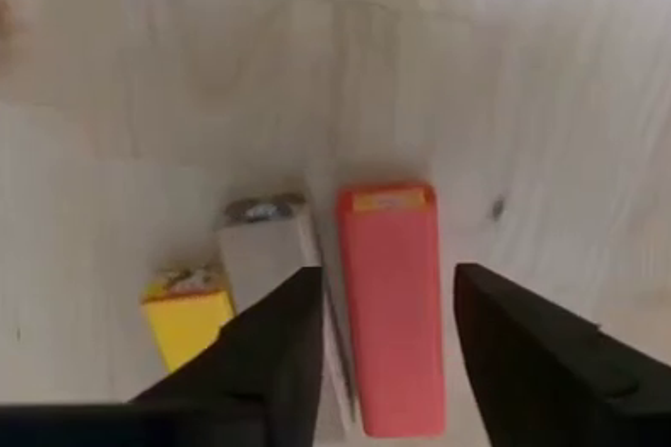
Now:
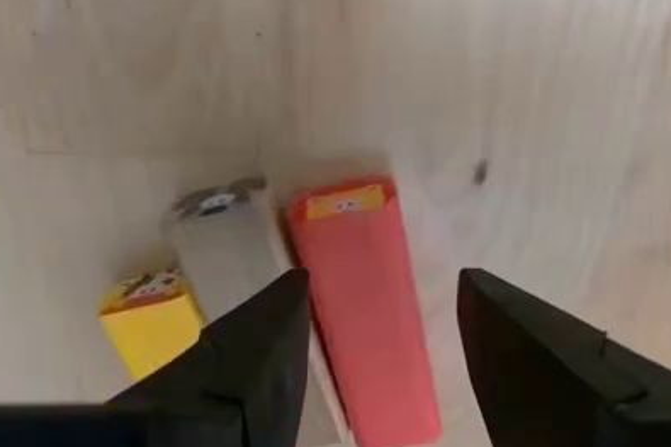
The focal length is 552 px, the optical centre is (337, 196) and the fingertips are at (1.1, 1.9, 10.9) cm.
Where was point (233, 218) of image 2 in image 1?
[273, 226]
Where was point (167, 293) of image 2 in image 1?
[206, 289]
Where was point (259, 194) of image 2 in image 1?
[298, 209]
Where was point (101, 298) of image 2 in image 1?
[144, 288]
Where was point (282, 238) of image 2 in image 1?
[315, 248]
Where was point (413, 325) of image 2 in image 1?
[434, 324]
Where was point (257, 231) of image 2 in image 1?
[292, 240]
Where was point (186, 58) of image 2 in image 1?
[249, 82]
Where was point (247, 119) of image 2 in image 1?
[296, 140]
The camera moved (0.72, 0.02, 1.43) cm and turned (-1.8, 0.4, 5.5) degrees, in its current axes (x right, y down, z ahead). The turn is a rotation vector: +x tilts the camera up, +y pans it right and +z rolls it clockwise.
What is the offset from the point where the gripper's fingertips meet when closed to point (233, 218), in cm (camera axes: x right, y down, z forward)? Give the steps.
Same point in image 1: (273, 226)
Lens distortion: small
Without the rotation = (273, 226) rotated by (1.8, -0.4, -5.5) degrees = (272, 215)
Disparity in x = 272 - 233 = 39 px
Pixels from centre = 272 - 337 = -65 px
Depth = (focal length × move right - pixels from centre × move ahead) / disparity = (552 × 0.72 - (-65) × 1.43) / 39 = (397.44 - (-92.95)) / 39 = 490.39 / 39 = 12.6 cm
Right of the camera = (x - centre x) × depth / focal length = (233 - 337) × 12.6 / 552 = -2.4 cm
Down from the camera = (y - centre y) × depth / focal length = (218 - 196) × 12.6 / 552 = 0.5 cm
From the fingertips = (right, down, depth) - fingertips = (-2.4, 0.5, 12.6) - (1.1, 1.9, 10.9) = (-3.5, -1.4, 1.7) cm
If I closed now, would that point be between the fingertips? no
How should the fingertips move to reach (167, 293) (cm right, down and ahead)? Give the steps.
Same point in image 1: (206, 289)
Lens distortion: small
Without the rotation = (206, 289) rotated by (1.8, -0.4, -5.5) degrees = (211, 284)
Disparity in x = 211 - 167 = 44 px
Pixels from centre = 211 - 337 = -126 px
Depth = (focal length × move right - pixels from centre × move ahead) / disparity = (552 × 0.72 - (-126) × 1.43) / 44 = (397.44 - (-180.18)) / 44 = 577.62 / 44 = 13.1 cm
Right of the camera = (x - centre x) × depth / focal length = (167 - 337) × 13.1 / 552 = -4.0 cm
Down from the camera = (y - centre y) × depth / focal length = (293 - 196) × 13.1 / 552 = 2.3 cm
From the fingertips = (right, down, depth) - fingertips = (-4.0, 2.3, 13.1) - (1.1, 1.9, 10.9) = (-5.1, 0.4, 2.2) cm
If I closed now, would that point be between the fingertips? no
